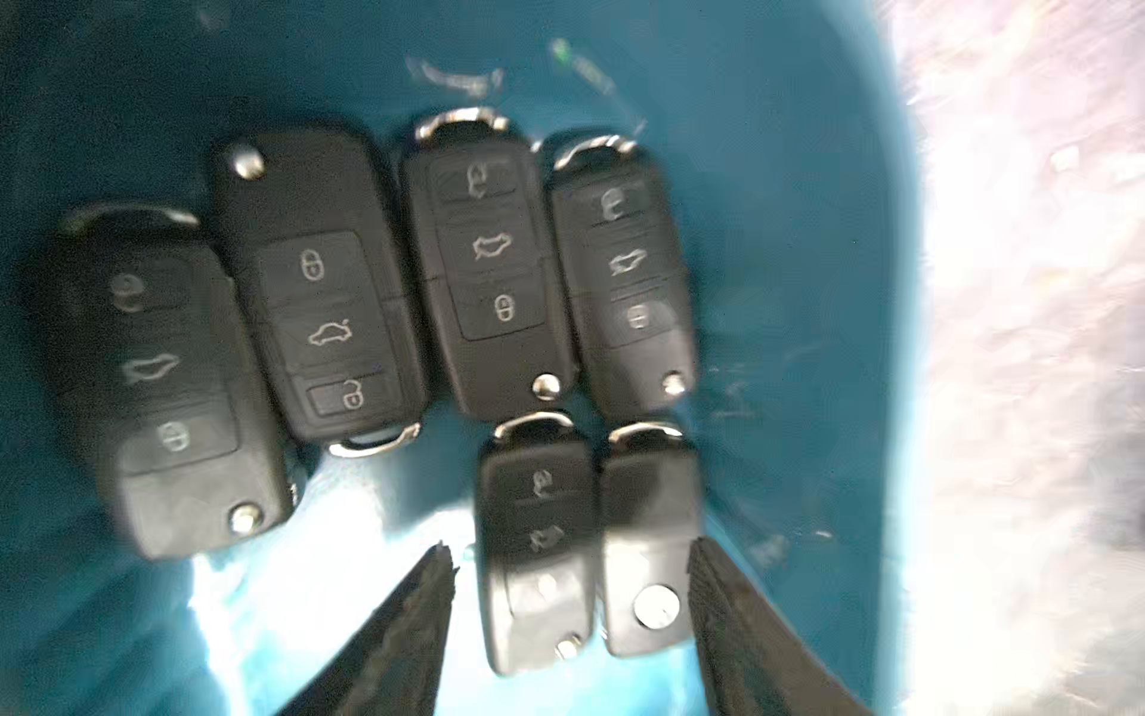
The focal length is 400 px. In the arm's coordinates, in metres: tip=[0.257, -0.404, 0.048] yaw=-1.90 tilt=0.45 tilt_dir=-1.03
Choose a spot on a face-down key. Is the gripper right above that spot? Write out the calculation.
Face-down key: at (650, 539)
Going straight down, the gripper lands at: (564, 552)
Error right in the picture ≈ 0.023 m
Error up in the picture ≈ 0.000 m
Picture right, in the arm's axes = (cos(yaw), sin(yaw)) = (cos(-1.90), sin(-1.90)) = (-0.323, -0.946)
Picture up, in the arm's axes = (-sin(yaw), cos(yaw)) = (0.946, -0.323)
Move = error right × picture right + error up × picture up = 0.023 × (-0.323, -0.946) + 0.000 × (0.946, -0.323) = (-0.007, -0.022) m
New position = tip + move = (0.257, -0.404) + (-0.007, -0.022) = (0.250, -0.426) m
Length of the move = √((-0.007)² + (-0.022)²) = 0.023 m
Lined up (within 0.02 m)? 0.023 ≥ 0.02, so no
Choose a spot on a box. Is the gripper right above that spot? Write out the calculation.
Box: at (805, 249)
Going straight down, the gripper lands at: (564, 552)
Error right in the picture ≈ 0.042 m
Error up in the picture ≈ 0.069 m
Picture right, in the arm's axes = (cos(yaw), sin(yaw)) = (cos(-1.90), sin(-1.90)) = (-0.323, -0.946)
Picture up, in the arm's axes = (-sin(yaw), cos(yaw)) = (0.946, -0.323)
Move = error right × picture right + error up × picture up = 0.042 × (-0.323, -0.946) + 0.069 × (0.946, -0.323) = (0.052, -0.062) m
New position = tip + move = (0.257, -0.404) + (0.052, -0.062) = (0.309, -0.466) m
Length of the move = √(0.052² + (-0.062)²) = 0.081 m
Lined up (within 0.02 m)? 0.081 ≥ 0.02, so no
